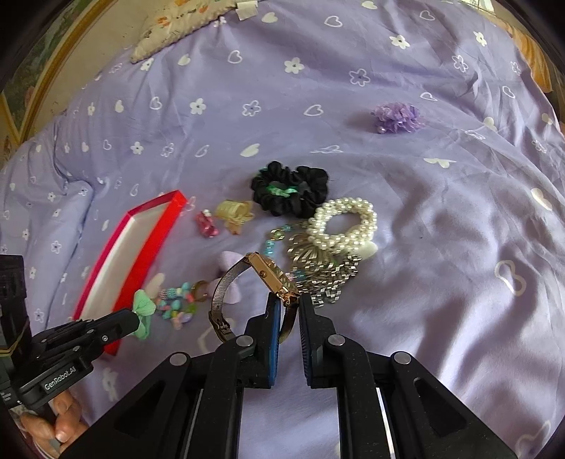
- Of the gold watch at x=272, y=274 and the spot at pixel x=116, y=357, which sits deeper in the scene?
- the spot at pixel x=116, y=357
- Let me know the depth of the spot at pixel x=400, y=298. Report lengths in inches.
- 5.0 in
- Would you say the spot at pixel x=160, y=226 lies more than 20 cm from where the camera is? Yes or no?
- yes
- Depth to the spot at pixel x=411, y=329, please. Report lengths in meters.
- 0.108 m
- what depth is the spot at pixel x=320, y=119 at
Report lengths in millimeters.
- 335 mm
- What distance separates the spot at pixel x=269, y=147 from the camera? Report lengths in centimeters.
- 33.0 cm
